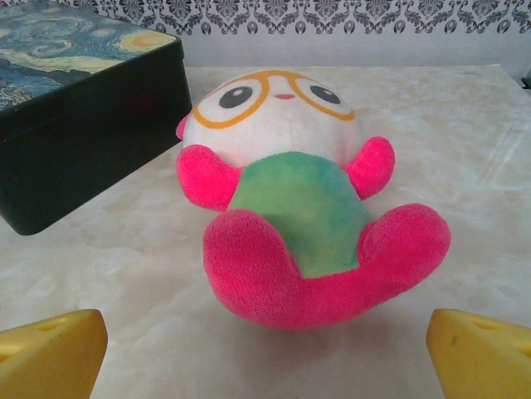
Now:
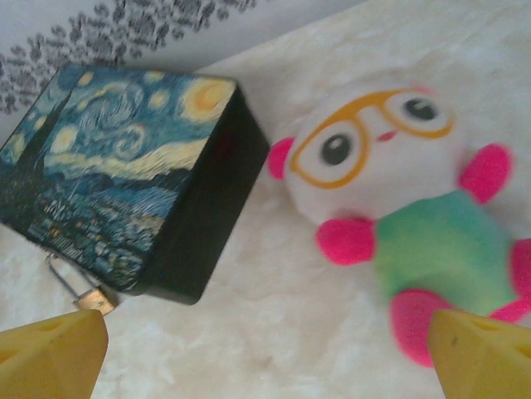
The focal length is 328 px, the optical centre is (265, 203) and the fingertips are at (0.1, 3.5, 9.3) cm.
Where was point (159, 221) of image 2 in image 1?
[25, 97]
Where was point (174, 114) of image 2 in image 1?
[108, 42]
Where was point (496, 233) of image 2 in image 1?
[358, 207]
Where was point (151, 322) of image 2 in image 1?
out of view
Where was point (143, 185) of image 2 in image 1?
[36, 73]
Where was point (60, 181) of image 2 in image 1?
out of view
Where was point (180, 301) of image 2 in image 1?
[12, 222]
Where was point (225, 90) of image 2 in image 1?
[165, 40]
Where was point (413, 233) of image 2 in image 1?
[274, 177]
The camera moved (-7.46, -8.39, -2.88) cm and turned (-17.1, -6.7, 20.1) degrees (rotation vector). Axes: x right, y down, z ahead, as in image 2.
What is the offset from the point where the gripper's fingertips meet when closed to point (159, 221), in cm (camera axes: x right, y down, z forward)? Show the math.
In image 1: (25, 97)
Lens distortion: small
Without the rotation = (25, 97) rotated by (17.1, 6.7, -20.1) degrees = (19, 82)
Shift in x = 19 - 159 = -140 px
Pixels from centre = 19 - 265 = -246 px
Depth = (focal length * move right - pixels from centre * move ahead) / shift = (328 * (-7.46) - (-246) * (-2.88)) / (-140) = (-2446.88 - 708.48) / (-140) = -3155.36 / (-140) = 22.5 cm
Right of the camera = (x - centre x) * depth / focal length = (159 - 265) * 22.5 / 328 = -7.3 cm
Down from the camera = (y - centre y) * depth / focal length = (221 - 203) * 22.5 / 328 = 1.2 cm
Offset = (right, down, depth) - fingertips = (-7.3, 1.2, 22.5) - (0.1, 3.5, 9.3) = (-7.4, -2.3, 13.2) cm
Would closing now pinch that exact spot? no
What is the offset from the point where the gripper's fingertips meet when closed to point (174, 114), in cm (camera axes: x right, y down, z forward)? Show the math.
In image 1: (108, 42)
Lens distortion: small
Without the rotation = (108, 42) rotated by (17.1, 6.7, -20.1) degrees = (60, -14)
Shift in y = -14 - 114 = -128 px
Pixels from centre = -14 - 203 = -217 px
Depth = (focal length * move down - pixels from centre * move ahead) / shift = (328 * (-8.39) - (-217) * (-2.88)) / (-128) = (-2751.92 - 624.96) / (-128) = -3376.88 / (-128) = 26.4 cm
Right of the camera = (x - centre x) * depth / focal length = (174 - 265) * 26.4 / 328 = -7.3 cm
Down from the camera = (y - centre y) * depth / focal length = (114 - 203) * 26.4 / 328 = -7.2 cm
Offset = (right, down, depth) - fingertips = (-7.3, -7.2, 26.4) - (0.1, 3.5, 9.3) = (-7.4, -10.7, 17.1) cm
Would closing now pinch that exact spot? no
